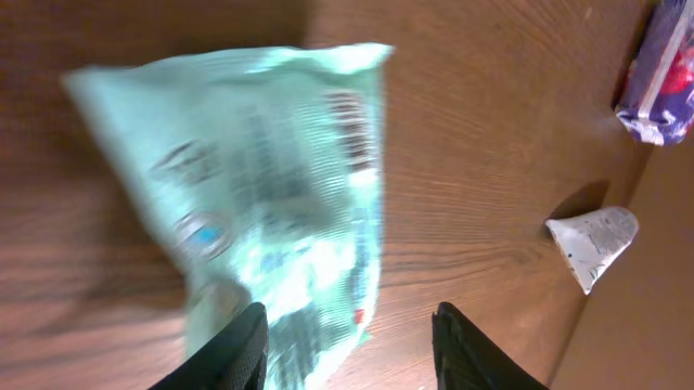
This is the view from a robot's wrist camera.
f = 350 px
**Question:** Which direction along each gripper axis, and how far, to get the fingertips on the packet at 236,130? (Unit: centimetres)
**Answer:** left by 3.3 cm, up by 4.4 cm, forward by 3.3 cm

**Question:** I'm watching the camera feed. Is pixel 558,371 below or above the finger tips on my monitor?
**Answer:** below

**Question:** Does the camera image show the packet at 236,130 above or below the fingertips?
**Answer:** above

